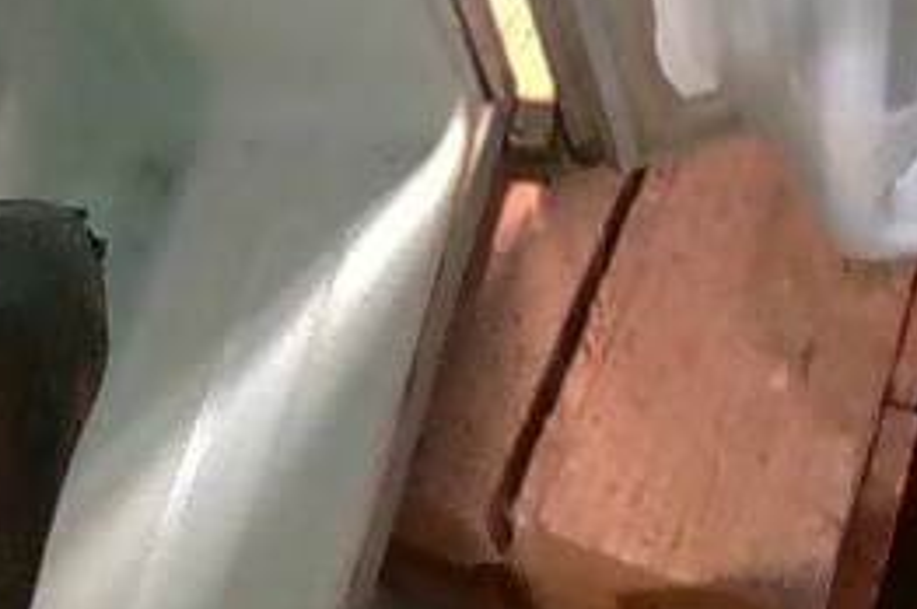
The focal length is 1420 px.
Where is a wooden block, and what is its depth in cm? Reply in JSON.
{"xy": [701, 449], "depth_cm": 42.1}
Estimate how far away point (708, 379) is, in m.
0.429
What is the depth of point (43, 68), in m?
0.363
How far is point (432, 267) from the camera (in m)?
0.403
